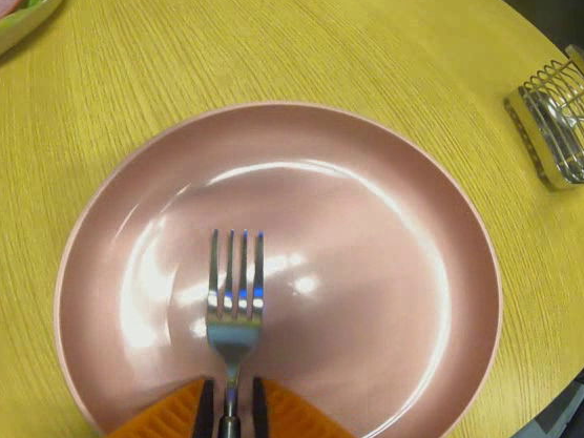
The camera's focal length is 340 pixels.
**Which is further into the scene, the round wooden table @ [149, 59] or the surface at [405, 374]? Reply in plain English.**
Probably the round wooden table @ [149, 59].

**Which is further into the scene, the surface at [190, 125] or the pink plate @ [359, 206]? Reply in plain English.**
Probably the pink plate @ [359, 206].

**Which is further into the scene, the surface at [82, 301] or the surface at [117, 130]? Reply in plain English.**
Probably the surface at [117, 130].

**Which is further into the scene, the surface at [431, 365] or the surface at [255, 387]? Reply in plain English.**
Probably the surface at [431, 365].

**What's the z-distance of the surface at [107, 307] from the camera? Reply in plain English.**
Roughly 12.4 cm from the viewpoint.

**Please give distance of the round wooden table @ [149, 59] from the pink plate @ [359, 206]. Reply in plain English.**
Close to 16.6 cm.

